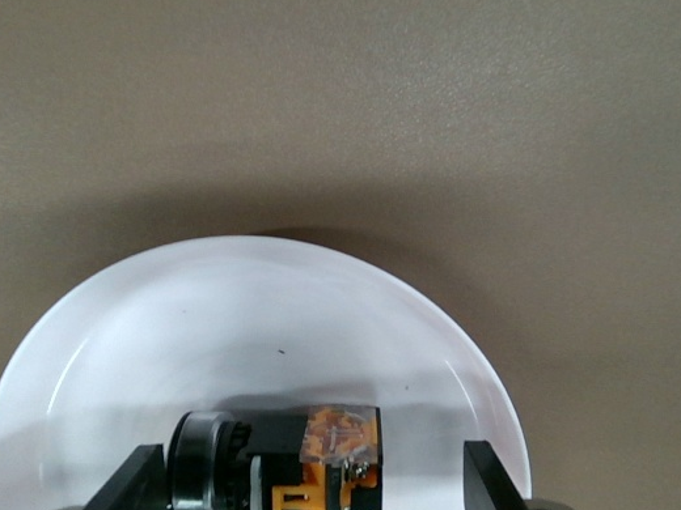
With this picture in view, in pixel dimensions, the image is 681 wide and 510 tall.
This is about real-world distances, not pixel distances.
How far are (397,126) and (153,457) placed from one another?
0.408 ft

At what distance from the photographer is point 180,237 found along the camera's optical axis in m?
0.175

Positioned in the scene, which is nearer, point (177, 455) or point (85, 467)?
point (177, 455)

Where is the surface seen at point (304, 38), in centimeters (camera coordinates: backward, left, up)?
(-16.1, 1.1, 6.8)

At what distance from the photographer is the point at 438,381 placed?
0.173 m

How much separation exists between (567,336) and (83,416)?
0.174m

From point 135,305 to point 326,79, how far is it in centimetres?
9.8

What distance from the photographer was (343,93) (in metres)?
0.164

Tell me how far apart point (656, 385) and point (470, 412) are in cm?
6.8

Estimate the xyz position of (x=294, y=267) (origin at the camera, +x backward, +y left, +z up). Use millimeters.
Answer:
(-165, 15, -4)

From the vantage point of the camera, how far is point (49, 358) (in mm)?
169

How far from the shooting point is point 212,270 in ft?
0.547

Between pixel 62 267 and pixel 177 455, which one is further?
pixel 62 267

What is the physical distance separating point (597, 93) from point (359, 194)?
8.3 centimetres

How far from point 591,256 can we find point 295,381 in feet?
0.363

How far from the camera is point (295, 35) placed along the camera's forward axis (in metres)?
0.161

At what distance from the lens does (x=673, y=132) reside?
0.162 meters

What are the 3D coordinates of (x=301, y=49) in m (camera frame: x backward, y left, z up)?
(-0.162, 0.012, 0.065)

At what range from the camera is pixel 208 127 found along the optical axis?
0.167 metres

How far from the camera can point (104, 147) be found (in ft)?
0.555
